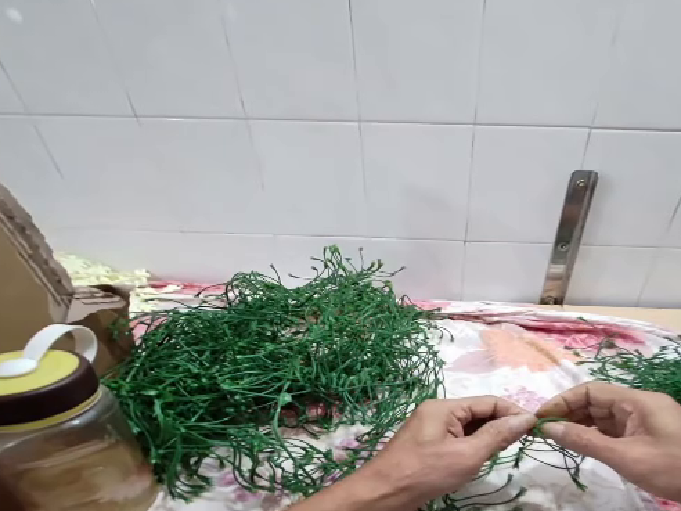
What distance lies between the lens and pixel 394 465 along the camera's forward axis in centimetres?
24.0

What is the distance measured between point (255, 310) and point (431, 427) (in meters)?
0.290

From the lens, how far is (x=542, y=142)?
60.3 cm

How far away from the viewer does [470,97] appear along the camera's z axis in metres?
0.608

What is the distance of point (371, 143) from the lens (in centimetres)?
66.4

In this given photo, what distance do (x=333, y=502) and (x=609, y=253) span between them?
2.029 ft

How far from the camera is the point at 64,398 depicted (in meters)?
0.278

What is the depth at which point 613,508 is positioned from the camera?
26.6 cm

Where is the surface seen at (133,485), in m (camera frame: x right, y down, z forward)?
(-0.154, 0.223, 0.325)

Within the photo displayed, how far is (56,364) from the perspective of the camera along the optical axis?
0.939 ft

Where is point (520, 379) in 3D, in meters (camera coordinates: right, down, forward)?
(0.202, 0.182, 0.457)

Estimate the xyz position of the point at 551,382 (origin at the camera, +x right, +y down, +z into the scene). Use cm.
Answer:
(23.7, 18.3, 44.6)

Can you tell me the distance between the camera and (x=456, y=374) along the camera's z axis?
48.1 centimetres

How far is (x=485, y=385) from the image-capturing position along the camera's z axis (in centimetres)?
45.6

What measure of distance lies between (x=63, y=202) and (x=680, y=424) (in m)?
0.893
